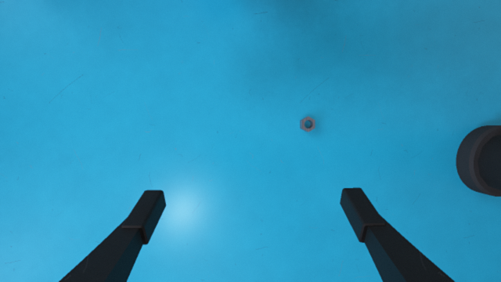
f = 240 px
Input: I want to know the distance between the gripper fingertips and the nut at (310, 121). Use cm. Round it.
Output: 21cm
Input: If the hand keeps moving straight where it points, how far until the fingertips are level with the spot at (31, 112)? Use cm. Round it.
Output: 17cm
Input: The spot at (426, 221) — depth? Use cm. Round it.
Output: 32cm
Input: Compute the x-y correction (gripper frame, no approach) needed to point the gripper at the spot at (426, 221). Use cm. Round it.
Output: 23cm to the right and 16cm down
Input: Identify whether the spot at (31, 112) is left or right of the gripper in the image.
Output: left
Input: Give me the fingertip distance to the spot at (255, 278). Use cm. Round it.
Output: 25cm
